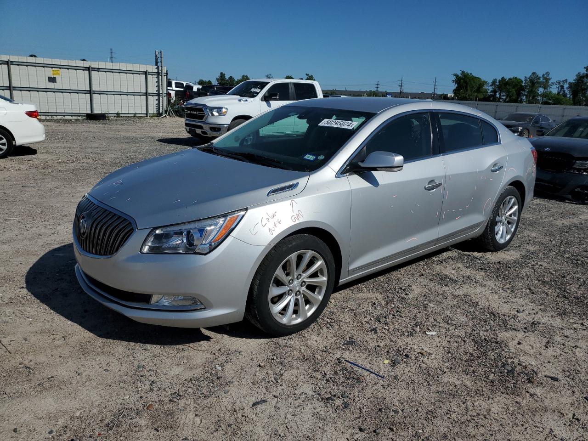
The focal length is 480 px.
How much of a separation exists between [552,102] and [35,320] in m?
77.2

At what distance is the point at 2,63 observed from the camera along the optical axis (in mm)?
19609

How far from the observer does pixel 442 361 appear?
132 inches

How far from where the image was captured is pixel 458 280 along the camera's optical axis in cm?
479

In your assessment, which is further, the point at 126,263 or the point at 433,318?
the point at 433,318

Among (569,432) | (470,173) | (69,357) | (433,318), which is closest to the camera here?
(569,432)

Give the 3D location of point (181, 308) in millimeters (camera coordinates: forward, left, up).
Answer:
(3125, 729, -569)

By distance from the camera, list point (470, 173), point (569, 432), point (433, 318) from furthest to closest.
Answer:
point (470, 173) → point (433, 318) → point (569, 432)

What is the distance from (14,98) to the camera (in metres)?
20.2

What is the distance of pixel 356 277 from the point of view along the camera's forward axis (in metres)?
4.01

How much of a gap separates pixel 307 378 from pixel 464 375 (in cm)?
104

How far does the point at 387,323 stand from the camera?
3.86 meters

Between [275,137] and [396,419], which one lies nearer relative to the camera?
[396,419]

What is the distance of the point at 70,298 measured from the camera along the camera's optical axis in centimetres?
399

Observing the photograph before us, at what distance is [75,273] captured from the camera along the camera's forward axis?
14.5ft

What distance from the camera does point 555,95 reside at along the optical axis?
73312 mm

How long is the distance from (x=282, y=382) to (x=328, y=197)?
4.36 ft

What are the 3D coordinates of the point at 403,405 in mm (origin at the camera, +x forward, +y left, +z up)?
(2863, -646, -1098)

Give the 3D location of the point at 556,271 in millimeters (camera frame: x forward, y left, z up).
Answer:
(5129, -2787, -539)

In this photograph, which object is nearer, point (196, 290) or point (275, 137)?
point (196, 290)

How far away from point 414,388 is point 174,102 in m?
25.3

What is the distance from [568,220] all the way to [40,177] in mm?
8946

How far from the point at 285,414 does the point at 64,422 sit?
1.20 m
